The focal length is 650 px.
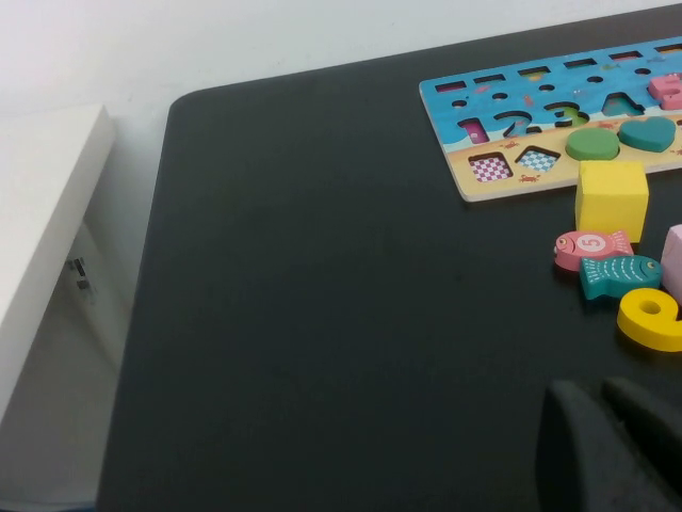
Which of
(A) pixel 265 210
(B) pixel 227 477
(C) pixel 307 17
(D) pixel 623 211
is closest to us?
(B) pixel 227 477

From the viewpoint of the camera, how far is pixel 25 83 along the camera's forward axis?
2.023 ft

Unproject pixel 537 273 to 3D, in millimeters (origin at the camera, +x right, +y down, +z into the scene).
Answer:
(111, 6, 371)

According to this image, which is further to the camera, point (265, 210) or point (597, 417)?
point (265, 210)

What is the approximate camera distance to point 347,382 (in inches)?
12.86

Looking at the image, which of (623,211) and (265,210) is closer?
(623,211)

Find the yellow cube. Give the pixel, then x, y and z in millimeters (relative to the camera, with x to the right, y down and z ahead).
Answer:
(610, 198), at (151, -36, 371)

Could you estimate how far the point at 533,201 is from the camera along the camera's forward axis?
1.394ft

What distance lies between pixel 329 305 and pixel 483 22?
15.46 inches

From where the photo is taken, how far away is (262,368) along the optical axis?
34.1 centimetres

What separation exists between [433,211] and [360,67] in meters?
0.256

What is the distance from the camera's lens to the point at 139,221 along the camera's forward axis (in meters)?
0.722

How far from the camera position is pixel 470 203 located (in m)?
0.432

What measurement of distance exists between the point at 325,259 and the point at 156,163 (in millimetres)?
350

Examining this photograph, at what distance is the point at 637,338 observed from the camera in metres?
0.323

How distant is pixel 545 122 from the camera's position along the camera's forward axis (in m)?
0.492

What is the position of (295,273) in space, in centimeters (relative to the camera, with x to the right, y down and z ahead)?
(-3.0, 0.7, 39.9)

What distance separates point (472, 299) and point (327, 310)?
3.22 inches
